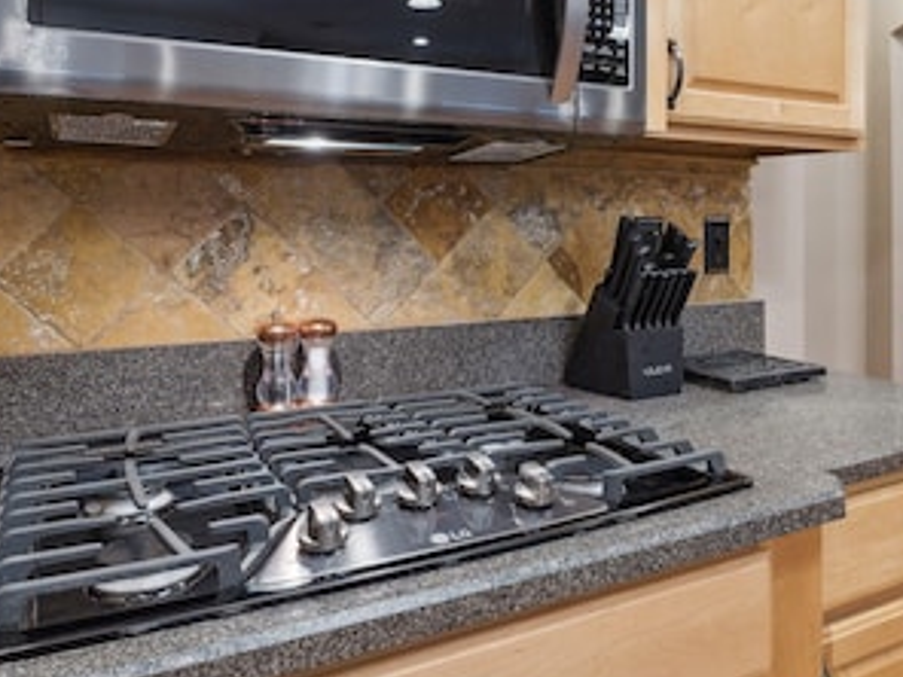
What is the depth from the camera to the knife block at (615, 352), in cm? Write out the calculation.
Edge pixels: (571, 343), (683, 385)
Physical span across the view ≈ 20.2 cm
Span in pixels = sqrt((683 - 571)^2 + (385 - 343)^2) = 120 px
Focal length ≈ 920 px
Distance = focal length * physical span / span in pixels = 920 * 20.2 / 120 = 154.9 cm
